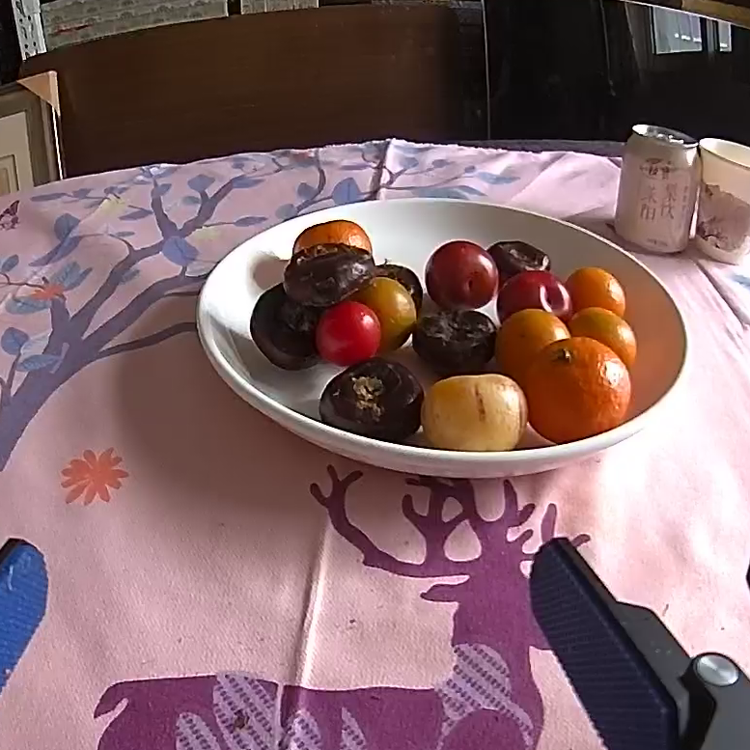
Which is the closer of the two, the fruit at x=469, y=413 or the drink can? Return JSON. -> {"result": "fruit"}
Can you tell whether the fruit at x=469, y=413 is broader than 0.06 m? Return JSON. -> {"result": false}
What depth would a depth sensor at the camera report for the white bowl? Measure in m. Return JSON. -> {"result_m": 0.387}
